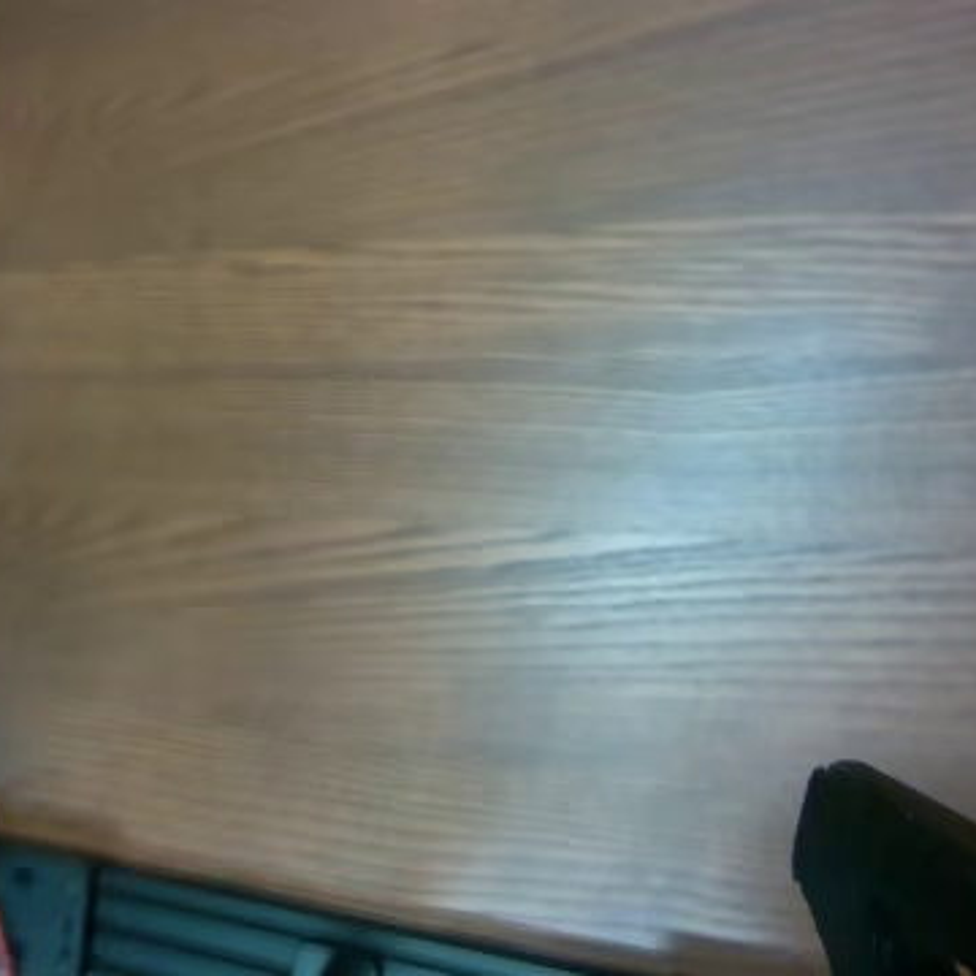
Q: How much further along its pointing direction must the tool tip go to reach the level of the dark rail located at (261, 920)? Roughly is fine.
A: ~0.25 m
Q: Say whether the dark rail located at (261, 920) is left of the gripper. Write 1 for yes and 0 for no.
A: 1
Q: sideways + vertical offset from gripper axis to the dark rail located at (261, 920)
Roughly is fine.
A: 0.07 m left and 0.33 m down
